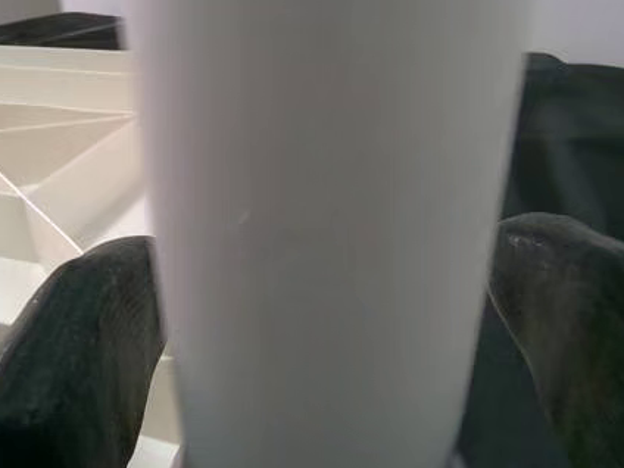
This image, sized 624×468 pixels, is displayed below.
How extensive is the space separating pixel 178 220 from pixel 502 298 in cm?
5.5

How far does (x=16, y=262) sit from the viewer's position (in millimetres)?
235

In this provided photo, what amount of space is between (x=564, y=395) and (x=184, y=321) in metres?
0.048

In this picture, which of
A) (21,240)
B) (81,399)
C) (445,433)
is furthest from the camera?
(21,240)

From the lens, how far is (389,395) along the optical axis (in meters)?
0.067

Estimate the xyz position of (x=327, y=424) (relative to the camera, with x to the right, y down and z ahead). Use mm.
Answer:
(2, 21, 66)

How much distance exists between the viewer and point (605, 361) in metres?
0.070

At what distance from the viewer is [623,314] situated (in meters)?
0.068

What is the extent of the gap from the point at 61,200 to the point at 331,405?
0.218 metres

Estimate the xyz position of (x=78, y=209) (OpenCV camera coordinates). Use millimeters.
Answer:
(-103, -11, 257)

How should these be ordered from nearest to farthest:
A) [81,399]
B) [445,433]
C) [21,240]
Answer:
1. [81,399]
2. [445,433]
3. [21,240]

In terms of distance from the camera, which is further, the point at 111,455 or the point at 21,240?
the point at 21,240

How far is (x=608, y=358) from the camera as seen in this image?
0.069m

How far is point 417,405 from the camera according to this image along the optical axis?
73 millimetres

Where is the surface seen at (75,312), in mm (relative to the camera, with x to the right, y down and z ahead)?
(-26, 9, 65)

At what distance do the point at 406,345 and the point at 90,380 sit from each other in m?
0.034

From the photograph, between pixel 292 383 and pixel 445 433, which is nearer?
pixel 292 383

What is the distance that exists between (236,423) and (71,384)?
0.019 metres

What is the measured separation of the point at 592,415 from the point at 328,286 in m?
0.038

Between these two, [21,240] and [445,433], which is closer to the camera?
[445,433]

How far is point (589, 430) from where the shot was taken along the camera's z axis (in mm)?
73

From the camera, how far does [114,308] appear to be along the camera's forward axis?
0.228 ft

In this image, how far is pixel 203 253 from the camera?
60mm
